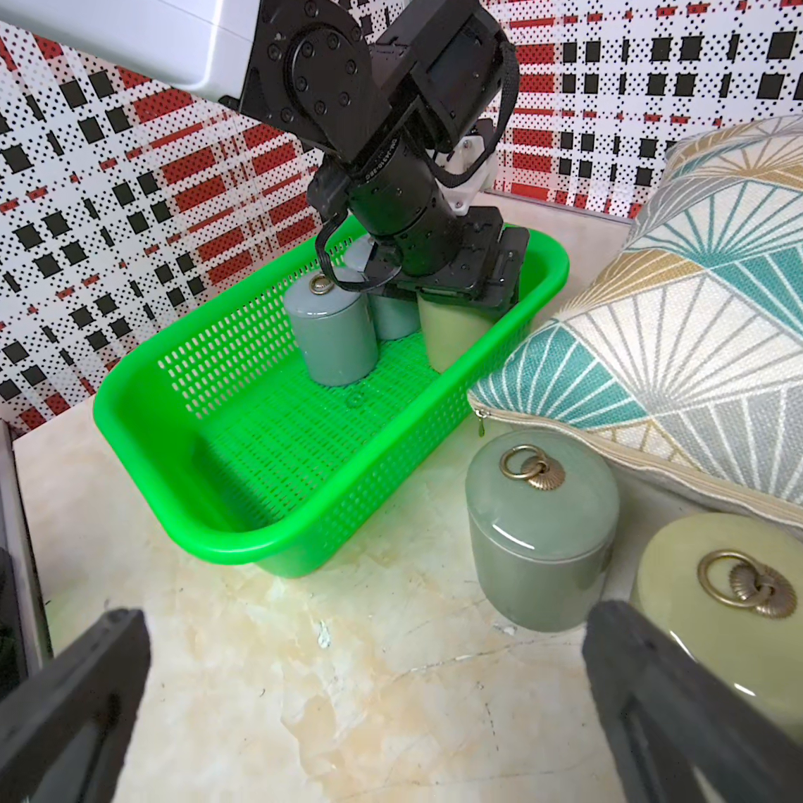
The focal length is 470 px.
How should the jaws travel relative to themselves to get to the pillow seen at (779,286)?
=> 208 mm to the right, 19 mm up and 167 mm forward
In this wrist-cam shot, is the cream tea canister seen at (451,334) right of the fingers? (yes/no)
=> yes
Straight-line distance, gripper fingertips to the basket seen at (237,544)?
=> 180 mm
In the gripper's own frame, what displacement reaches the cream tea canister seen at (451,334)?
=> 81 mm to the right, 72 mm down and 330 mm forward
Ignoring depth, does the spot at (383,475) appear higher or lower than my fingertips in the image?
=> higher
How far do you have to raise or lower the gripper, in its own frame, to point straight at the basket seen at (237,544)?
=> 105 mm down
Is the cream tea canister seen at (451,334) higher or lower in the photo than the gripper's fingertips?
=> higher
